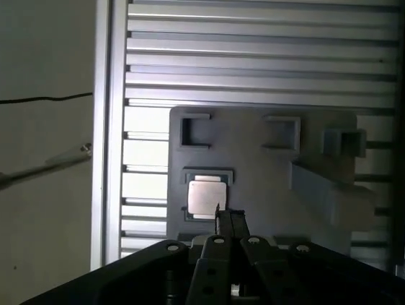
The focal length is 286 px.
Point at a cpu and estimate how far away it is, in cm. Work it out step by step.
Position in the image: (207, 198)
Edges: (187, 199), (225, 201)
Apparent size = sqrt((225 - 187)^2 + (201 - 199)^2) = 38 px
Physical size ≈ 4.3 cm
Depth = focal length * physical size / apparent size = 286 * 4.3 / 38 = 32.4 cm
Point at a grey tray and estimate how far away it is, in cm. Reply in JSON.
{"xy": [265, 138], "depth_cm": 32.9}
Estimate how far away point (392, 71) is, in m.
0.330
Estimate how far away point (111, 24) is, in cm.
33.7
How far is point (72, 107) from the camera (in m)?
1.164
